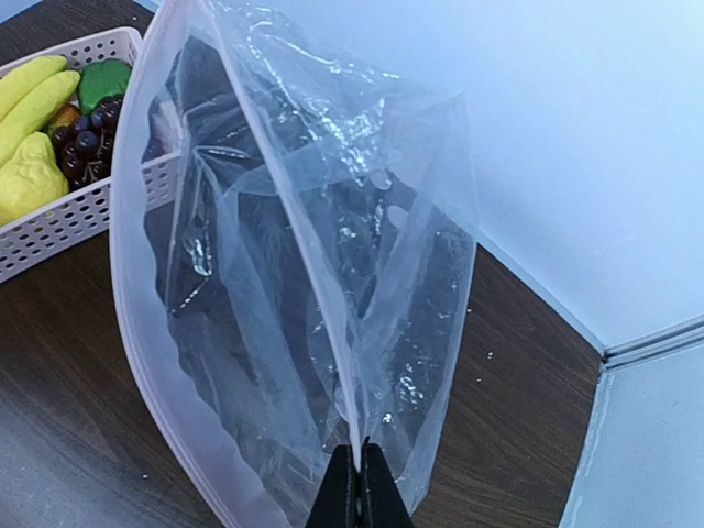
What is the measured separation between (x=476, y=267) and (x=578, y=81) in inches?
9.98

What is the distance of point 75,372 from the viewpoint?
24.0 cm

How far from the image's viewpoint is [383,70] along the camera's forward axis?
0.393 metres

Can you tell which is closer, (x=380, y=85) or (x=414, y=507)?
(x=414, y=507)

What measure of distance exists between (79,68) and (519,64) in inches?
18.60

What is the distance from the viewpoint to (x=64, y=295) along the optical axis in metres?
0.259

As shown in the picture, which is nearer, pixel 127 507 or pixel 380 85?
pixel 127 507

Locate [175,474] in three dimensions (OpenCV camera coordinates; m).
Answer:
(-0.147, 0.172, 0.242)

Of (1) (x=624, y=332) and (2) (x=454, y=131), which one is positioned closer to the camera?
(2) (x=454, y=131)

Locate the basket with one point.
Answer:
[83, 218]

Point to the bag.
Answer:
[297,275]

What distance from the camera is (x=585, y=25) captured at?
25.4 centimetres

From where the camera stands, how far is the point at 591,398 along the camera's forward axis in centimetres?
45.1

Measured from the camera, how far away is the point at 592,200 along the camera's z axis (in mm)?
379

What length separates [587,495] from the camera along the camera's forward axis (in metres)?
0.388

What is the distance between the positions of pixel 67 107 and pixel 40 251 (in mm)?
144

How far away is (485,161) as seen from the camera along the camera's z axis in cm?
42.0

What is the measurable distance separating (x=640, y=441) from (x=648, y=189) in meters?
0.344

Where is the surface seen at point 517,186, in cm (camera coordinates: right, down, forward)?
(19.5, -9.2, 42.1)
